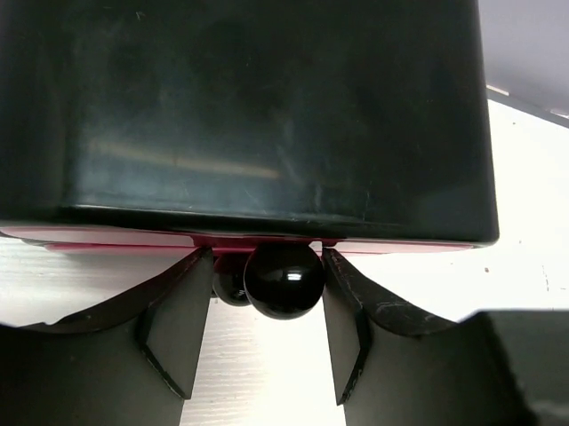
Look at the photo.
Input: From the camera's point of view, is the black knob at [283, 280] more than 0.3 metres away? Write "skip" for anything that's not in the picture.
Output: Nope.
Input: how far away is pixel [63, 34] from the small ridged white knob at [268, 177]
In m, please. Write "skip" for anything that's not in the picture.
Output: skip
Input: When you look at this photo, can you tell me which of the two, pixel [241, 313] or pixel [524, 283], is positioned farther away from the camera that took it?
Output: Pixel [524, 283].
